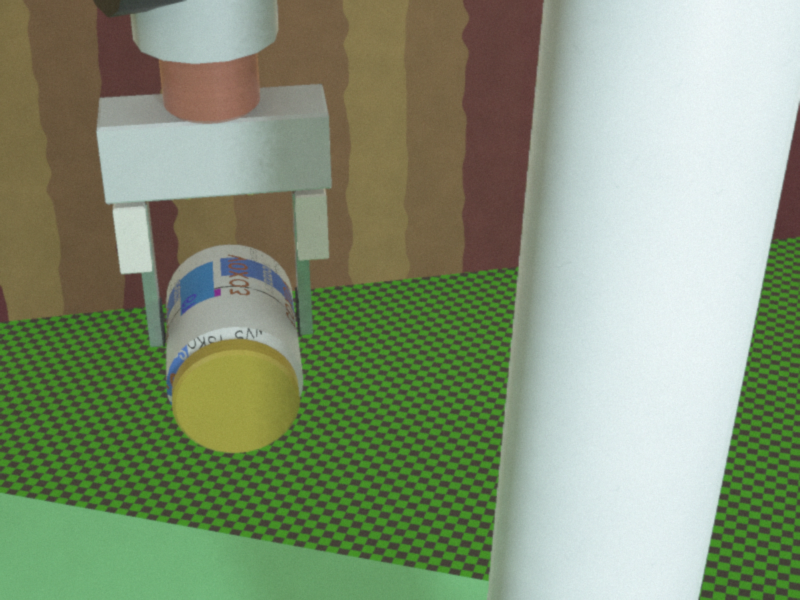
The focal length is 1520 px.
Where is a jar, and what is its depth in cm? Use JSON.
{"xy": [232, 349], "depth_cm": 83.5}
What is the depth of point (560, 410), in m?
0.473
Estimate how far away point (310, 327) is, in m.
0.890
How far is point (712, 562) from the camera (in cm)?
224.5
